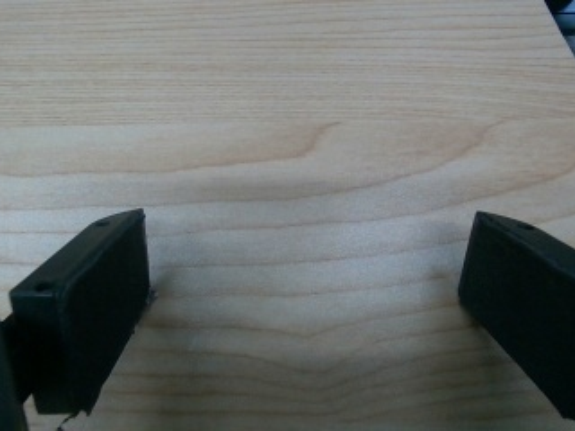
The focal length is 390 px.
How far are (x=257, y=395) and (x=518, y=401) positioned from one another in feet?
0.198

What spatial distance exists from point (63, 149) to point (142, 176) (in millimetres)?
29

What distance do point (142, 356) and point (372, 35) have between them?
5.29 inches

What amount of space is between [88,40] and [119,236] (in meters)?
0.106

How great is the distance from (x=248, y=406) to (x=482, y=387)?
5.5 centimetres

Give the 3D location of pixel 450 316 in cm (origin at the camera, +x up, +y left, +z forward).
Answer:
(-2.6, -4.1, 10.1)

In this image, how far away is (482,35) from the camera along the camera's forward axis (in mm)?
150

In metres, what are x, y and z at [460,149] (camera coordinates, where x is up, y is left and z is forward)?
(0.021, -0.054, 0.125)

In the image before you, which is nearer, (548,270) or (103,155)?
(548,270)

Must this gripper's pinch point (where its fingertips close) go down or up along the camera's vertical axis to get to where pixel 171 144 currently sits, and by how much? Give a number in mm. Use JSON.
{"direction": "up", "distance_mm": 29}

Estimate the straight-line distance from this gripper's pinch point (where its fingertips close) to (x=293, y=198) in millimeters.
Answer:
12

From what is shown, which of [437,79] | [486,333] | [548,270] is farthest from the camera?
[437,79]

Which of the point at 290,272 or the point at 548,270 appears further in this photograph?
the point at 290,272

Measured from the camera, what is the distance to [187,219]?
110 millimetres

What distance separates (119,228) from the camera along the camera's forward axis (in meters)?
0.077

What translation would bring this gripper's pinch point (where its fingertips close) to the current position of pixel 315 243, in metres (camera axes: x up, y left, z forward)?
(-0.001, -0.005, -0.004)

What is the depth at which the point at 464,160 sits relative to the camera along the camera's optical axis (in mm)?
123

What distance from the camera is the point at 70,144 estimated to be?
12.0cm

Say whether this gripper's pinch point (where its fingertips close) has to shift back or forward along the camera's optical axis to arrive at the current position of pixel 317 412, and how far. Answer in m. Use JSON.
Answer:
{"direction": "back", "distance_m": 0.023}

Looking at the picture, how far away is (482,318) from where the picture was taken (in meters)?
0.094

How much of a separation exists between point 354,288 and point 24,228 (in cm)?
9.3

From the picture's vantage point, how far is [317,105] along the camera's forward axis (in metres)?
0.131

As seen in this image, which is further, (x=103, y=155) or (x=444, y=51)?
(x=444, y=51)

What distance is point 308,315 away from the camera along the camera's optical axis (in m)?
0.099

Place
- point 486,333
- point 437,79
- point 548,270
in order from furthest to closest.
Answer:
point 437,79, point 486,333, point 548,270

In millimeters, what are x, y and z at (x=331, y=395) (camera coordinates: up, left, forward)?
(-42, -10, 91)

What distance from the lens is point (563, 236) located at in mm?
113
